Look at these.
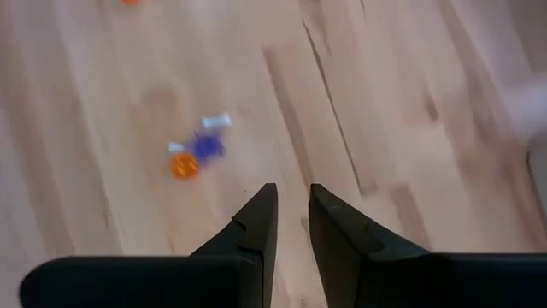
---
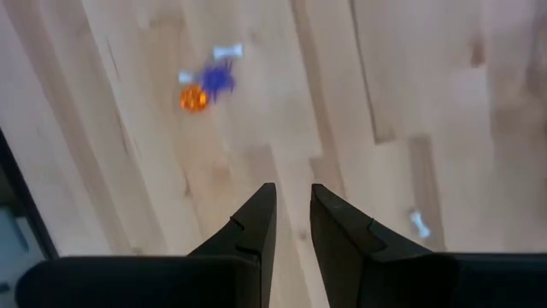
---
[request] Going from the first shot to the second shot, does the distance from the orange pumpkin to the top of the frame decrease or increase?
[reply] decrease
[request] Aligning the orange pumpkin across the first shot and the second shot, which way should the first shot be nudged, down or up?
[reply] up
